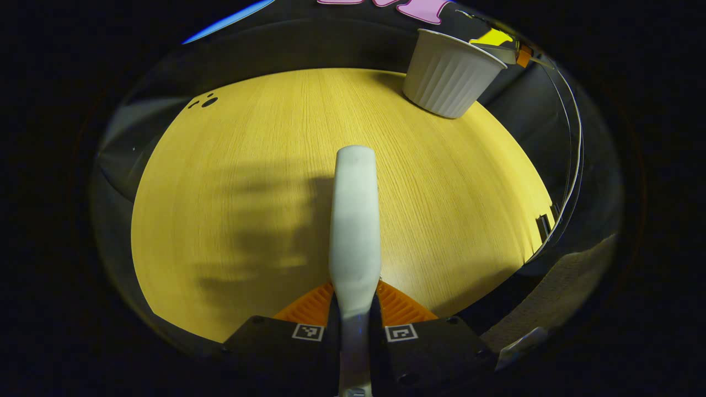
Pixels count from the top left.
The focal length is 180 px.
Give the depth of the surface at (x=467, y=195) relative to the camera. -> 0.241 meters.
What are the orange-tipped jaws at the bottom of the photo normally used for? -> They are used for gripping and holding objects.
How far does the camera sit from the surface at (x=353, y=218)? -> 0.117 meters.
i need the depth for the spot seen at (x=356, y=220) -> 0.117 meters.
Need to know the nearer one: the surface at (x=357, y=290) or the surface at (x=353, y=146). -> The surface at (x=357, y=290).
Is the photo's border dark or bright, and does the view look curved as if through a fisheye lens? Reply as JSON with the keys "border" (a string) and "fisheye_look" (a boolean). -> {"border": "dark", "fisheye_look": true}
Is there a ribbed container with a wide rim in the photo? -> Yes, a ribbed container with a wide rim is near the back of the table.
